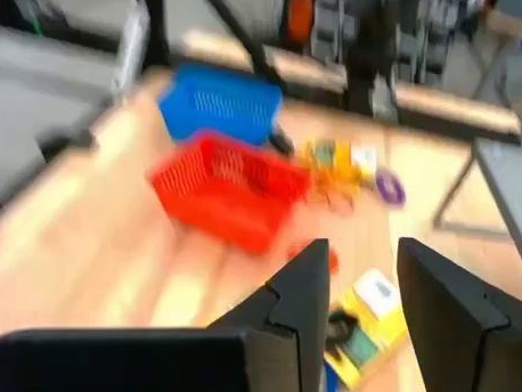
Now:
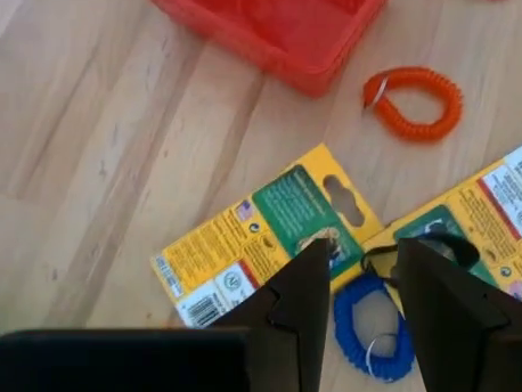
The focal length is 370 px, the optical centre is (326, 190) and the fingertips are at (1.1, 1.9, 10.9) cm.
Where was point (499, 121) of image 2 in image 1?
[357, 263]
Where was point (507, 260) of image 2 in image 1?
[375, 330]
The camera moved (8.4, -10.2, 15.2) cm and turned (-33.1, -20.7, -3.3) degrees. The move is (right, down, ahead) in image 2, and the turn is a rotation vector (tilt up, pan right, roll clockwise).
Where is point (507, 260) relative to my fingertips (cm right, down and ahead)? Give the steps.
In image 1: (375, 330)
Lens distortion: small
Corrected for the turn = (375, 330) rotated by (33.1, 20.7, 3.3) degrees = (519, 117)
Parallax in y = 117 - 260 = -143 px
Pixels from centre = 117 - 190 = -73 px
Depth = (focal length * move down - pixels from centre * move ahead) / parallax = (370 * (-10.2) - (-73) * 15.2) / (-143) = (-3774 - (-1109.6)) / (-143) = -2664.4 / (-143) = 18.6 cm
Right of the camera = (x - centre x) * depth / focal length = (507 - 326) * 18.6 / 370 = 9.1 cm
Down from the camera = (y - centre y) * depth / focal length = (260 - 190) * 18.6 / 370 = 3.5 cm
From the fingertips = (right, down, depth) - fingertips = (9.1, 3.5, 18.6) - (1.1, 1.9, 10.9) = (8.0, 1.6, 7.7) cm
Would the fingertips close on that exact spot? no
